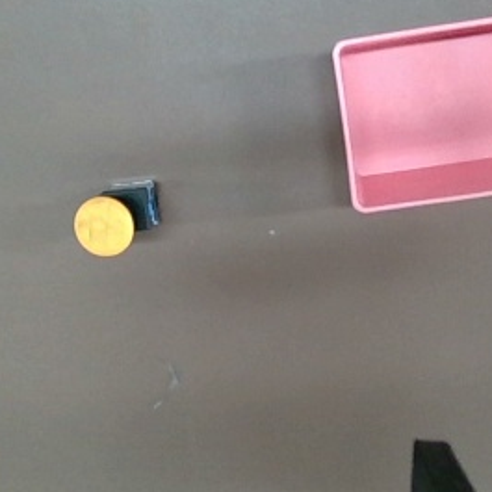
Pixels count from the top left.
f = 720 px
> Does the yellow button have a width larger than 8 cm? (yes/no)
no
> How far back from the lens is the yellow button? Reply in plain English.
The z-distance from the camera to the yellow button is 45.5 cm.
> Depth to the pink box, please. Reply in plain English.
The pink box sits 51.1 cm from the camera.
